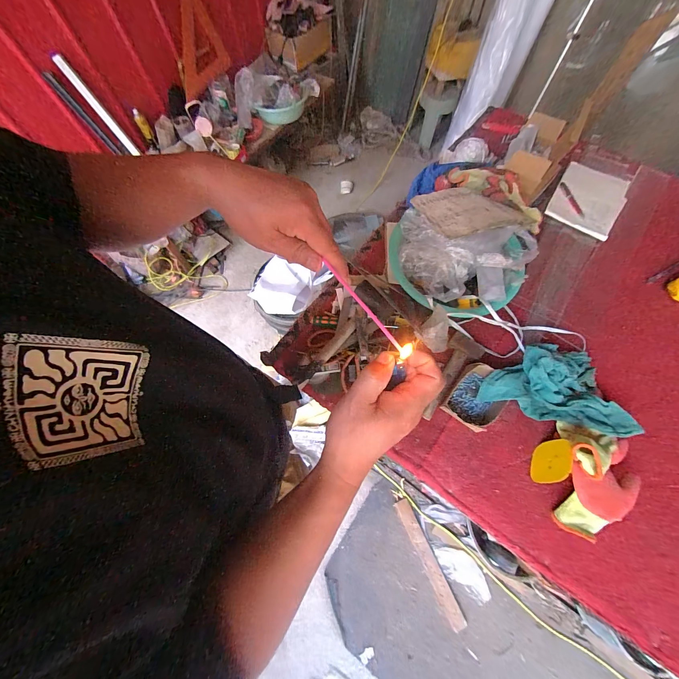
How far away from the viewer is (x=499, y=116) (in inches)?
40.42

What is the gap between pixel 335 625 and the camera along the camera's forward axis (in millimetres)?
1221

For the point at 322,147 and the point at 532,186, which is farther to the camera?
the point at 322,147

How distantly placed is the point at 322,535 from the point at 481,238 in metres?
0.67

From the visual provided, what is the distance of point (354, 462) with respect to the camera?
283 millimetres

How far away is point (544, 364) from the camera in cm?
62.2

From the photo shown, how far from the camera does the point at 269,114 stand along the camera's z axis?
1.69 m

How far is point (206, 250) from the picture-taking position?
6.239 ft

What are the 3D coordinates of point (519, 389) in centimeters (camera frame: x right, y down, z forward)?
(38.8, 10.9, 61.8)

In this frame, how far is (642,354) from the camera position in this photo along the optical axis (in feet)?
2.40

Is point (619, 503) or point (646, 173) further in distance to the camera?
point (646, 173)

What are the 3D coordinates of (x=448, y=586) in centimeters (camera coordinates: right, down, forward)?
(47.0, 106.8, 123.6)

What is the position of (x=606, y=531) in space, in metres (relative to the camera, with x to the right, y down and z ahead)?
(0.545, 0.392, 0.585)

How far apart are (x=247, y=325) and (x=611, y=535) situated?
1653 mm

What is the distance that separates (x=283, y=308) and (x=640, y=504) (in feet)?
3.68

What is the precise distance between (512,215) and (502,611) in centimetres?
156.2

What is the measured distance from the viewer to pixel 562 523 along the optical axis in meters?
0.56

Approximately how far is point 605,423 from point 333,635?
1362 mm

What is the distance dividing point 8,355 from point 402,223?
69.0cm

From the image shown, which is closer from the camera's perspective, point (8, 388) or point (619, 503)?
point (8, 388)

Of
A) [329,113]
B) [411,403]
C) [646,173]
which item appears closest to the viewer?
[411,403]

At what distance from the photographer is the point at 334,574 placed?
1248mm

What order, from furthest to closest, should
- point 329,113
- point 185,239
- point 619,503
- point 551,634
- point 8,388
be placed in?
point 329,113 > point 185,239 > point 551,634 > point 619,503 > point 8,388
